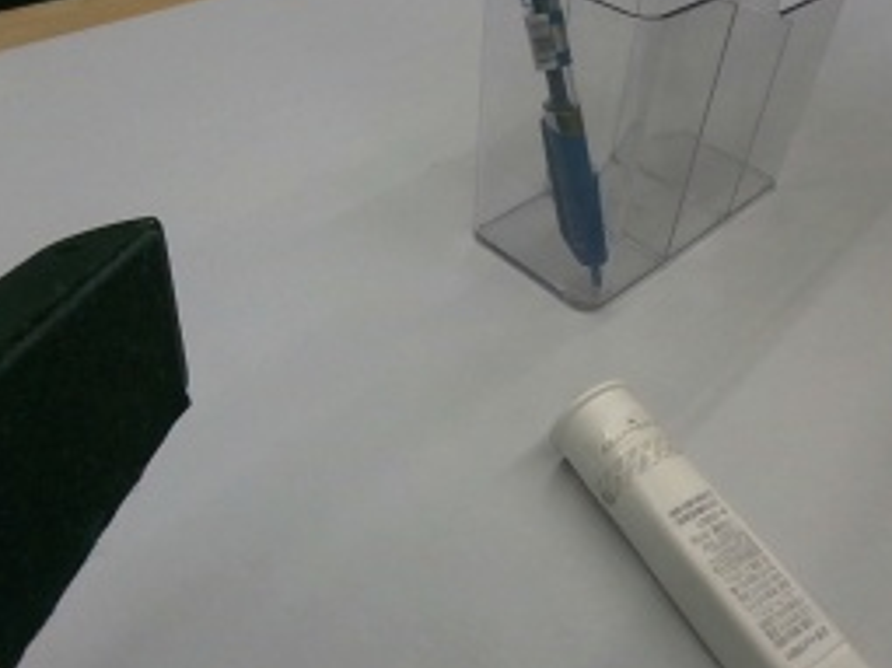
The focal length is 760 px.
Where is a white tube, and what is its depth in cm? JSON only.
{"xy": [785, 655], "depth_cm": 15.4}
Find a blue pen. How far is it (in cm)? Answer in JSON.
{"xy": [564, 138], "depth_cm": 22.5}
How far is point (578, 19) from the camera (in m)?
0.20
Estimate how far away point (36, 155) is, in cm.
30.8
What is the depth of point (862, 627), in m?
0.18
